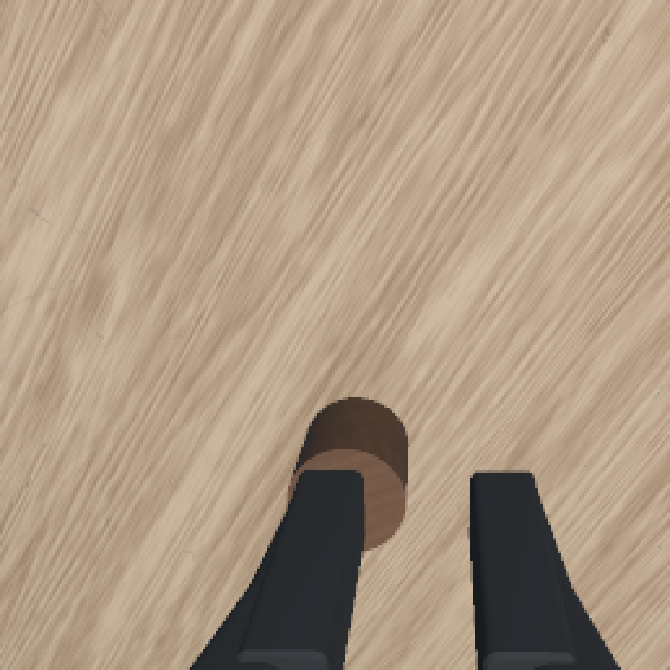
Query: Compute the depth of the point at x=180, y=538 in camera coordinates. In inches, please.
Result: 9.4 inches
Query: Is the point at x=131, y=660 further away from the camera than the point at x=128, y=203? (yes/no)
Result: yes
Query: does the point at x=546, y=471 sit closer to the lens than the cylinder at x=362, y=447 does
(yes/no)
Result: no
